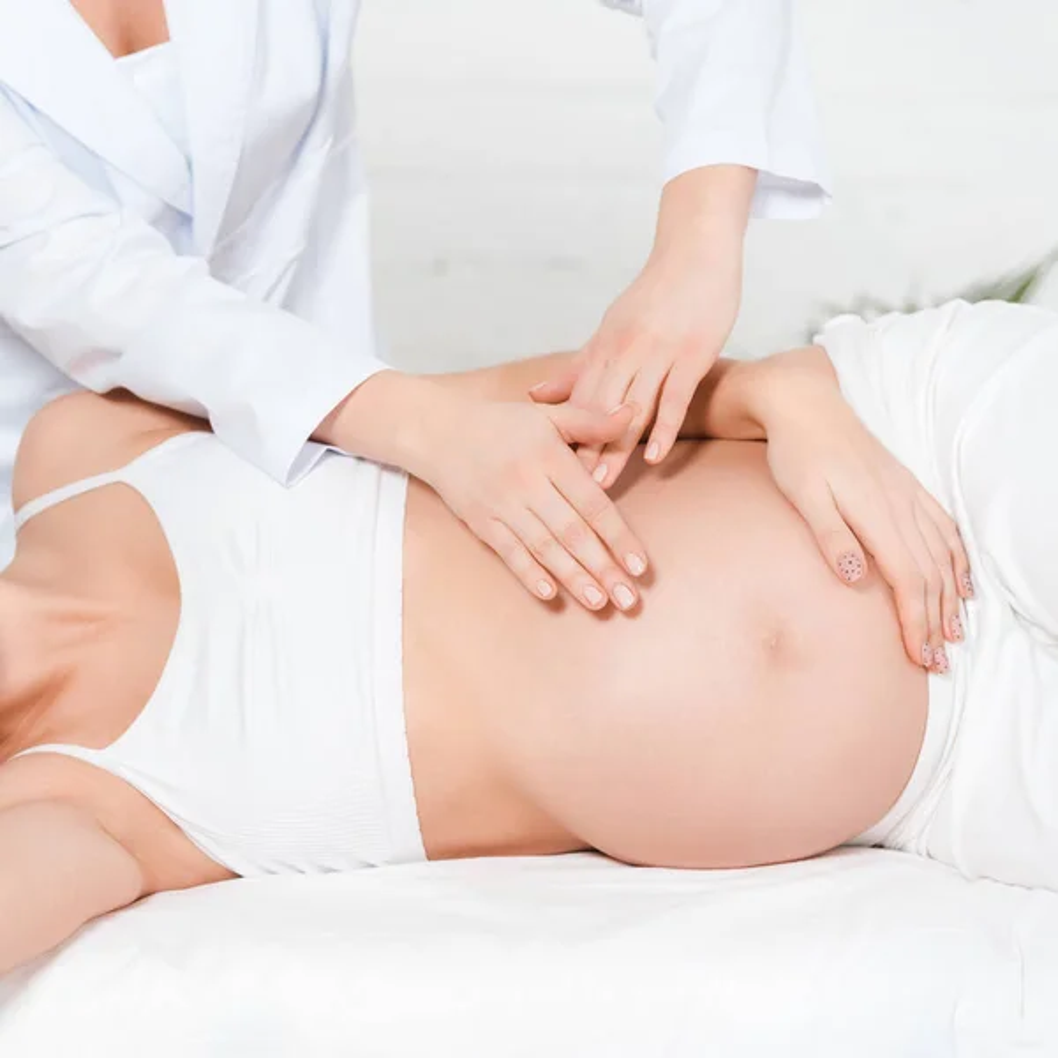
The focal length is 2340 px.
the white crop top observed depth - 1.32 m
